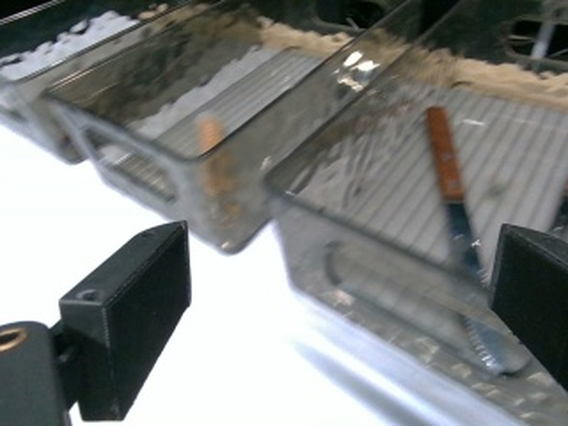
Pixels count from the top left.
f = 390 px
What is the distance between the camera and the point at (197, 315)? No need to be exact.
around 0.22 metres
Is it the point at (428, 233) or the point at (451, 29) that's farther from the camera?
the point at (451, 29)
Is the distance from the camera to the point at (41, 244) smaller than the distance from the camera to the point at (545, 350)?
no
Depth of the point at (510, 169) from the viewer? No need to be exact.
around 0.26 metres
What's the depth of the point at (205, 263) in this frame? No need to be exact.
around 0.24 metres
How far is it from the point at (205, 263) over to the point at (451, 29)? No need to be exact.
around 0.24 metres
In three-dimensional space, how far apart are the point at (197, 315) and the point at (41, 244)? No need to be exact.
around 0.14 metres
